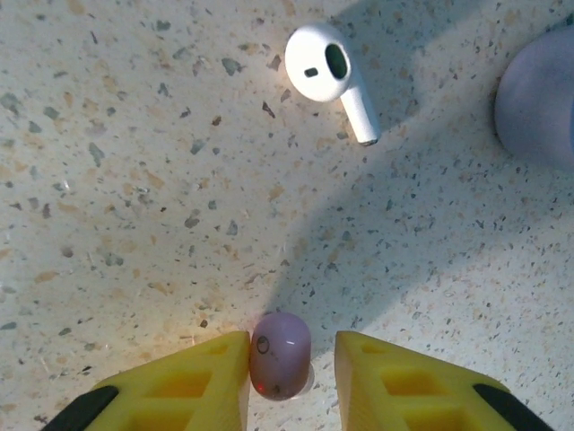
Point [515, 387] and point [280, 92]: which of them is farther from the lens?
Point [515, 387].

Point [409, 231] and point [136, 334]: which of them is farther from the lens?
Point [409, 231].

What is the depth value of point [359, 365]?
Approx. 7.1cm.

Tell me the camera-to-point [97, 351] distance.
Approx. 7.9cm.

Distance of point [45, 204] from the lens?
Approx. 6.7cm.

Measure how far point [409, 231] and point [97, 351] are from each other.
Approx. 8.9cm.

